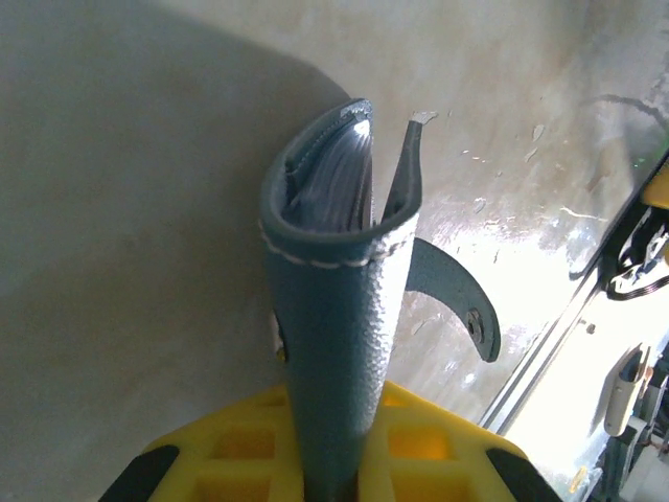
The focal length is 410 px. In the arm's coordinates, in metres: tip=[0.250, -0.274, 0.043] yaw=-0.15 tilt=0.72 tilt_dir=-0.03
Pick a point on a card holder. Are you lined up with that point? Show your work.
Card holder: at (332, 314)
Spot straight below the gripper: (259, 346)
Error right in the image ≈ -0.018 m, after correcting for the viewing angle (in raw pixels, the point is right of the landing spot)
Error up in the image ≈ 0.040 m
Image right, in the arm's axes = (cos(yaw), sin(yaw)) = (cos(-0.15), sin(-0.15)) = (0.989, -0.149)
Image up, in the arm's axes = (-sin(yaw), cos(yaw)) = (0.149, 0.989)
Move = error right · image right + error up · image up = -0.018 · (0.989, -0.149) + 0.040 · (0.149, 0.989) = (-0.012, 0.042) m
New position = tip + move = (0.250, -0.274) + (-0.012, 0.042) = (0.238, -0.232) m
Length of the move = √((-0.012)² + 0.042²) = 0.044 m
Lined up (within 0.02 m)? 0.044 ≥ 0.02, so no
